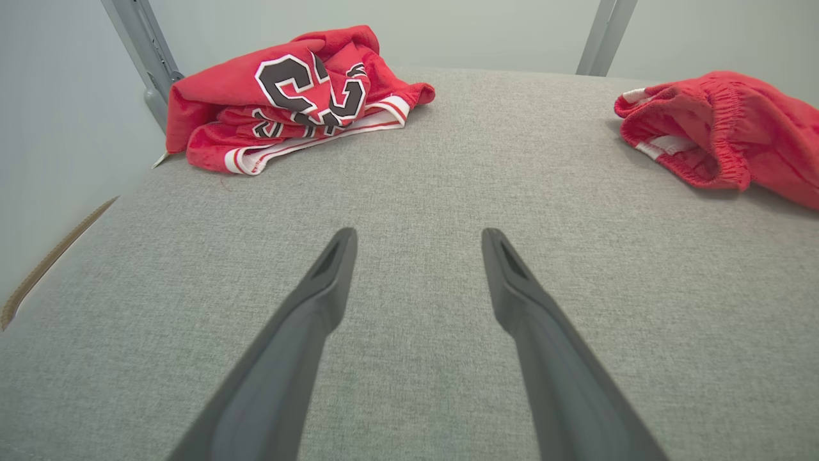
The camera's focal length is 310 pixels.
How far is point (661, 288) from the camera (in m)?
0.189
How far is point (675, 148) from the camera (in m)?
0.261
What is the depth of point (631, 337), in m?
0.173
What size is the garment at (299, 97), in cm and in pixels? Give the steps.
Actual size ≈ 21.8 cm
Edges: (166, 141), (389, 69)
Apparent size = √((389 - 166)² + (141 - 69)²) = 234 px
